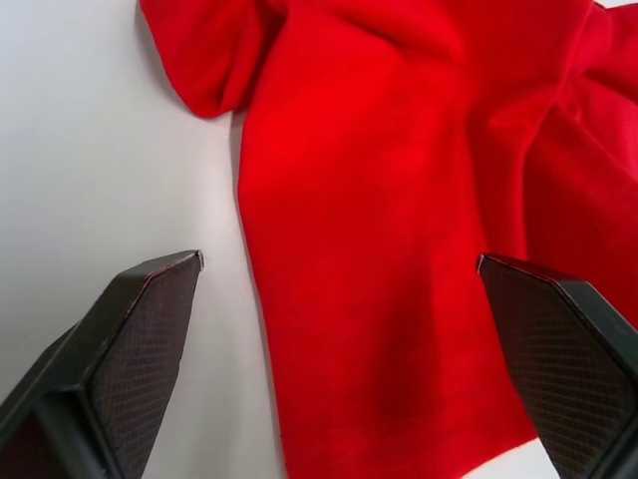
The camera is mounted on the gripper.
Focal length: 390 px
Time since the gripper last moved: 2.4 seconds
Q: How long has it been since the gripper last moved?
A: 2.4 seconds
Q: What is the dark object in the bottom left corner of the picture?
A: It looks like one of the gripper's fingers, with a ridged inner pad.
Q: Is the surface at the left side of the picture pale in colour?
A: Yes, it is pale.
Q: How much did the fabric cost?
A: The photo can't show that.
Q: distance camera the red cloth located at (380, 250)
Use mm.
A: 112mm.
